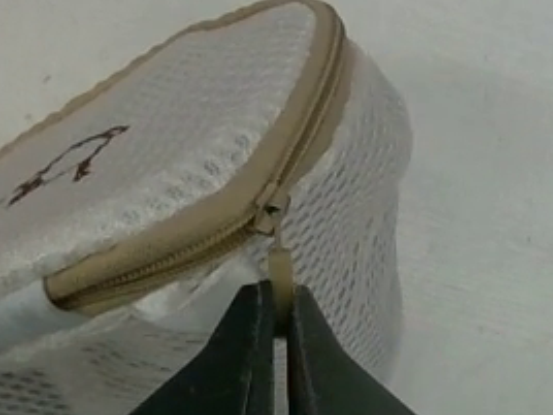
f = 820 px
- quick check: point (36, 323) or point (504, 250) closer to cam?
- Point (36, 323).
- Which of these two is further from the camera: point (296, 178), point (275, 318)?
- Point (296, 178).
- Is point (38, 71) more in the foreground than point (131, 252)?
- No.
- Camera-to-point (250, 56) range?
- 7.5 in.
